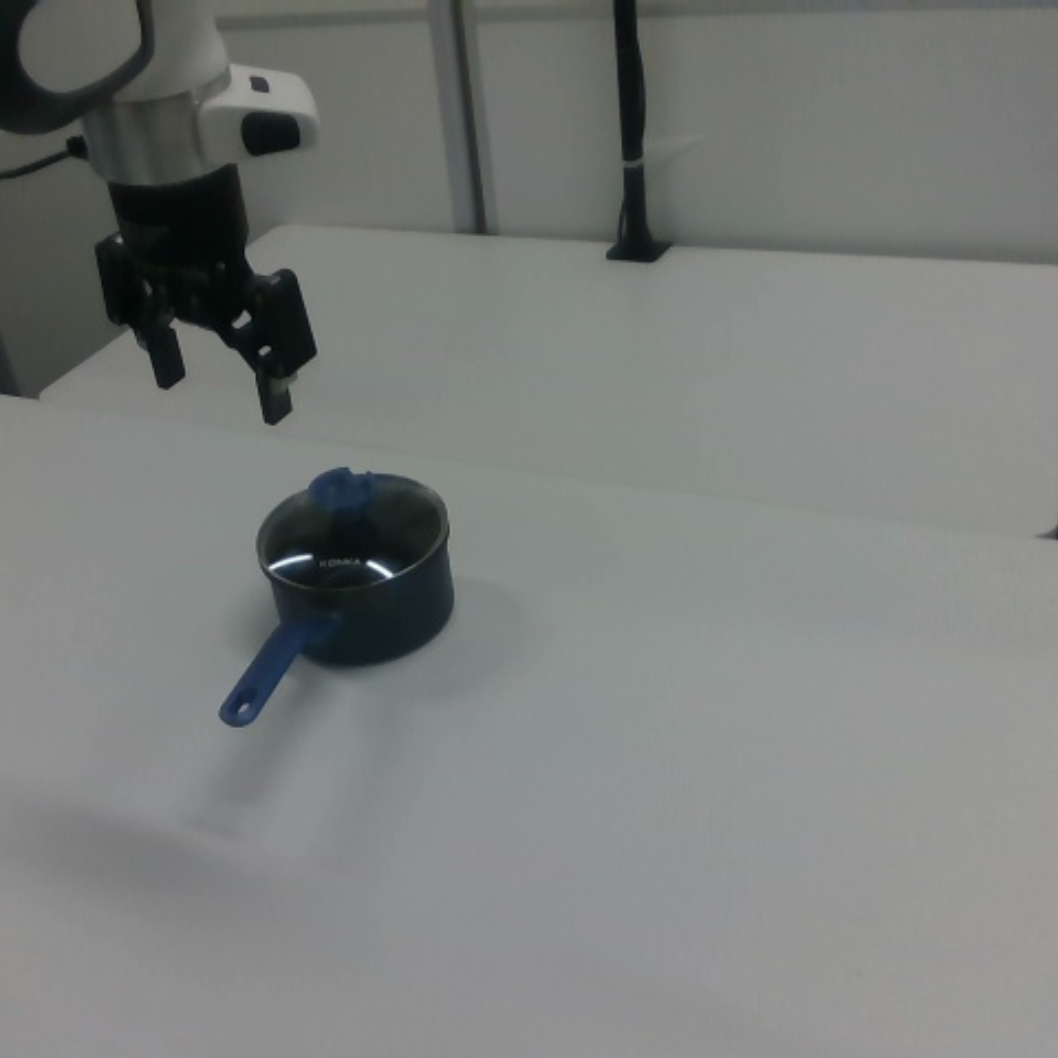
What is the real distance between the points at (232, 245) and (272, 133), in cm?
7.3
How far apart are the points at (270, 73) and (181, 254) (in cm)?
11.7
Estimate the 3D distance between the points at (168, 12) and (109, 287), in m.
0.215
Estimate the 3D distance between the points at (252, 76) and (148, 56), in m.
0.087
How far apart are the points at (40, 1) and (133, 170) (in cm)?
13.0
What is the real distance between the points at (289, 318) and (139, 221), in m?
0.101
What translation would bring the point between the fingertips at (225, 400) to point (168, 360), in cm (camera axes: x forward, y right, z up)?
0.8, -3.9, 2.7
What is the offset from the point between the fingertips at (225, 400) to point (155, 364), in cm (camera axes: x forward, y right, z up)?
0.1, -4.7, 2.3
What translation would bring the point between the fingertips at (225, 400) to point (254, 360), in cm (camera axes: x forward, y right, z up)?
-6.1, 2.7, 1.8
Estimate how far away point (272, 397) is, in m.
0.838
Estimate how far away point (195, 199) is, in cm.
75.4
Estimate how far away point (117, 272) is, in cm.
84.2
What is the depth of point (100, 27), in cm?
63.9
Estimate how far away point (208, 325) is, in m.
0.824
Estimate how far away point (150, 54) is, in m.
0.690
